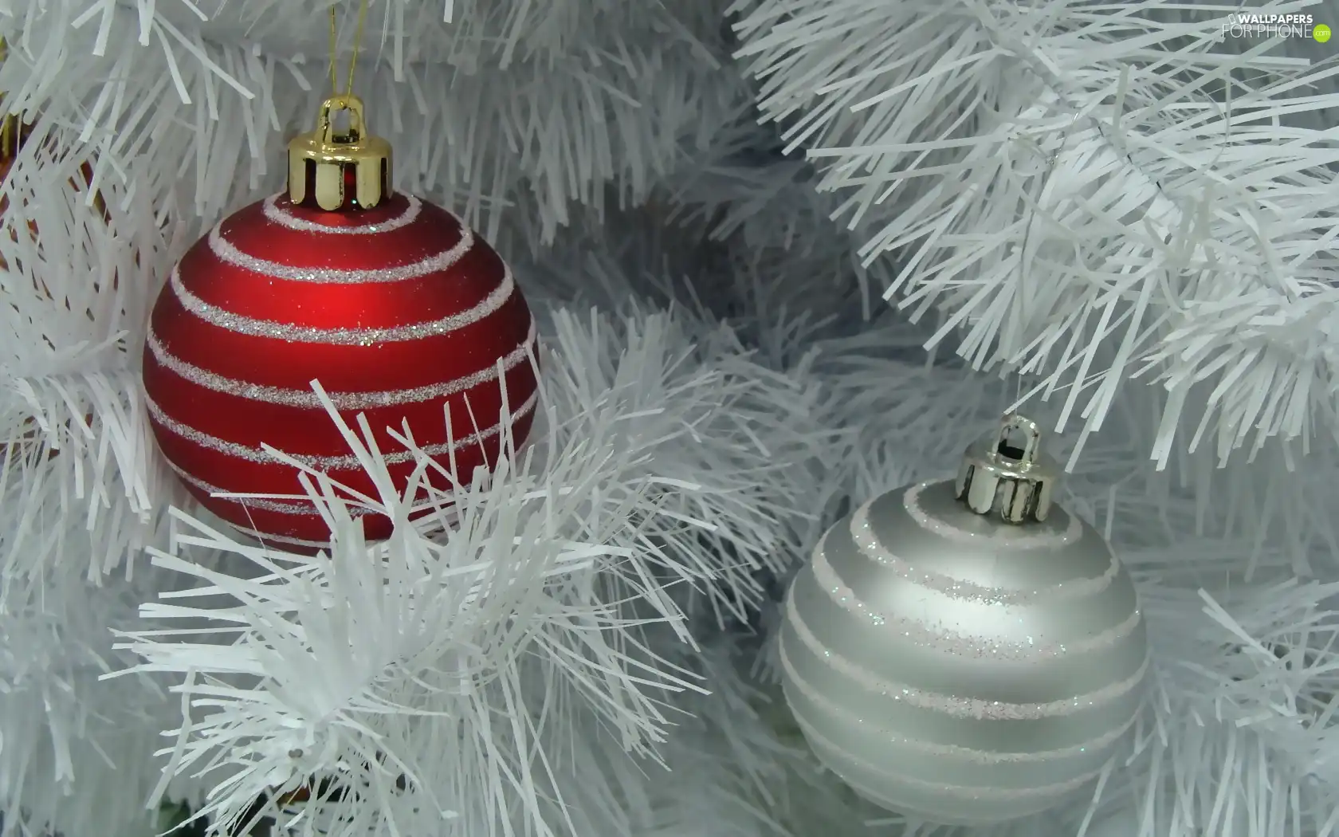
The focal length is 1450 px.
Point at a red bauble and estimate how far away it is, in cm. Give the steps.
Location: (344, 336)
Opposite edges: (146, 401), (527, 307)
Span in the image = √((527 - 146)² + (401 - 307)²) = 392 px
Physical span ≈ 6.2 cm
Depth = focal length × physical span / span in the image = 1450 × 6.2 / 392 = 22.9 cm
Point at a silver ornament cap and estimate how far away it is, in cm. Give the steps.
Location: (1008, 473)
Opposite edges: (1000, 518), (1022, 417)
Span in the image = √((1022 - 1000)² + (518 - 417)²) = 103 px
Physical span ≈ 1.6 cm
Depth = focal length × physical span / span in the image = 1450 × 1.6 / 103 = 22.5 cm
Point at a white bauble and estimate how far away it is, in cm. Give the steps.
Location: (966, 646)
Opposite edges: (897, 811), (1038, 433)
Span in the image = √((1038 - 897)² + (811 - 433)²) = 403 px
Physical span ≈ 6.3 cm
Depth = focal length × physical span / span in the image = 1450 × 6.3 / 403 = 22.7 cm
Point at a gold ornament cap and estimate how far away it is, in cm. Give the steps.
Location: (339, 161)
Opposite edges: (332, 210), (348, 96)
Span in the image = √((348 - 332)² + (210 - 96)²) = 115 px
Physical span ≈ 1.9 cm
Depth = focal length × physical span / span in the image = 1450 × 1.9 / 115 = 24.0 cm
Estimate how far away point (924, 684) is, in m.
0.221
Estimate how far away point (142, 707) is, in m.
0.294
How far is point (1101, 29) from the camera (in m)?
0.221
